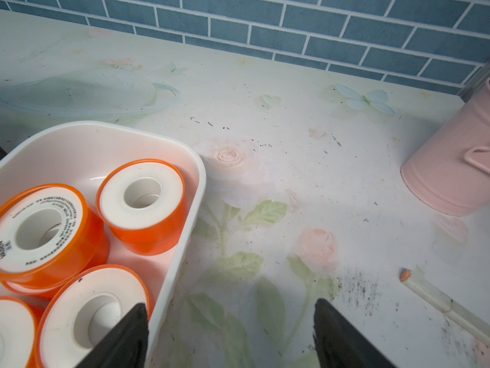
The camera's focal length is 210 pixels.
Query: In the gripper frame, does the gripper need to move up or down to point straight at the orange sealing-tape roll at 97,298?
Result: down
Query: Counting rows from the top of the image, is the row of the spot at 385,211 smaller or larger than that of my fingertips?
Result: smaller
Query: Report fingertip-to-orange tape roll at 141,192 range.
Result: approx. 14.1 cm
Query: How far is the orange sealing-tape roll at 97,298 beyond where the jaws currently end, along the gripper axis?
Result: approx. 4.3 cm
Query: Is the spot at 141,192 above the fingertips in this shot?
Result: yes
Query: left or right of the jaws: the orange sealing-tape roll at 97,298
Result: left
